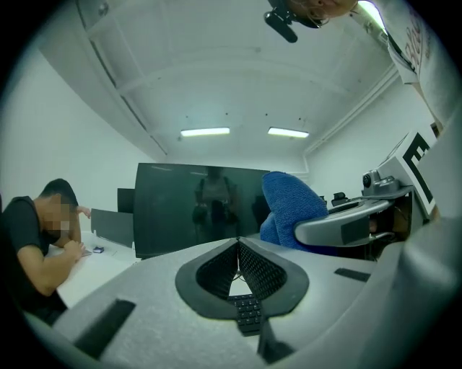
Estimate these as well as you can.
From where the camera is, is the surface at <268, 131> the more distant one compared to the cloth at <289, 209>?
1: No
2: Yes
2
how much further is the surface at <230, 124> than the surface at <148, 221> from the cam
1: 75 centimetres
2: 481 centimetres
3: 258 centimetres
4: 139 centimetres
3
What distance separates the surface at <230, 153> from the camera?
1: 239 centimetres
2: 376 centimetres
2
what is distance of the surface at <197, 147> to the camera
1: 376 centimetres
2: 1396 centimetres
3: 2691 centimetres
4: 725 centimetres
1
